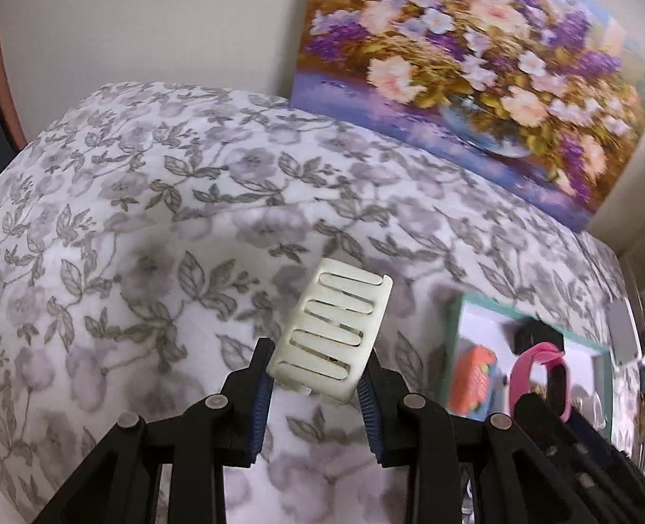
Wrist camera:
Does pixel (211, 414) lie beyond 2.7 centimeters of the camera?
yep

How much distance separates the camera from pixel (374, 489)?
18.0 centimeters

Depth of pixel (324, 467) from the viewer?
18.7 centimeters

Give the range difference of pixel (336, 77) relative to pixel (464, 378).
16.5 centimeters

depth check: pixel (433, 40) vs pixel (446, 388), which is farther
pixel (433, 40)

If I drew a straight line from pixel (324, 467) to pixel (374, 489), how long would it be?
4.7 centimeters

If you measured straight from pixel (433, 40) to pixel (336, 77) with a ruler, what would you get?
16.0 centimeters

